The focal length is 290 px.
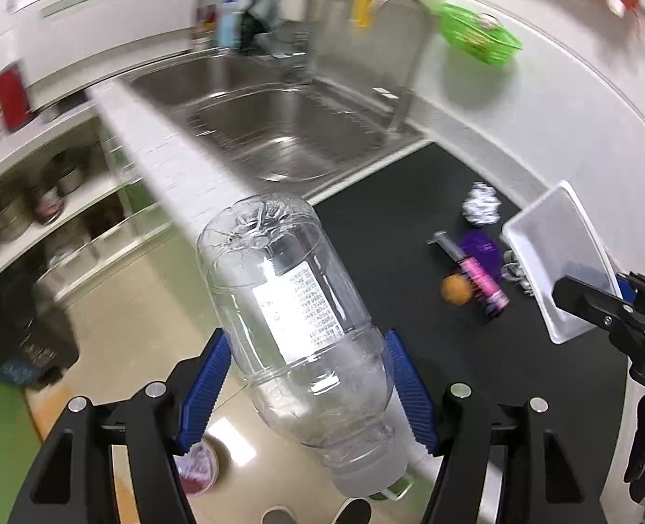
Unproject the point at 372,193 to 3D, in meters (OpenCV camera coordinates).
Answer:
(0.068, -0.093, 0.382)

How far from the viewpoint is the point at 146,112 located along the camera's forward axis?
43.0 centimetres

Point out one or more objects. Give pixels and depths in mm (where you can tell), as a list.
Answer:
- black bag (21, 333)
- pink-lidded tub (199, 469): 687 mm
- clear empty plastic bottle (292, 314)
- steel sink (278, 122): 626 mm
- green basket (480, 33)

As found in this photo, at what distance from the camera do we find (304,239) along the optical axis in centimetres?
10.7

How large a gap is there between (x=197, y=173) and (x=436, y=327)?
0.345 meters

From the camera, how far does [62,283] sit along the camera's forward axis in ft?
2.805

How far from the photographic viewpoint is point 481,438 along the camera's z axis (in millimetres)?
54

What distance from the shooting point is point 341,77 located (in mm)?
640

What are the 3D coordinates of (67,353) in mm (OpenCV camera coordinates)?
(-992, 366, 751)

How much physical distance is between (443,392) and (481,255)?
0.324 m

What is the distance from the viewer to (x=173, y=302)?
1.072 metres

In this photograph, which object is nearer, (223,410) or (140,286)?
(223,410)

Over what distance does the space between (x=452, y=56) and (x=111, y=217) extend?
4.399ft

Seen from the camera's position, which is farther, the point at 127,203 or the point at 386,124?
the point at 127,203

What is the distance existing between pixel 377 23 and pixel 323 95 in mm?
230

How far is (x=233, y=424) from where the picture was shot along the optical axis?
33.60 inches

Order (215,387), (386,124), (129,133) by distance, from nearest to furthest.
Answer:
(215,387), (129,133), (386,124)

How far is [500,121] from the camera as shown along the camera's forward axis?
44.9 centimetres
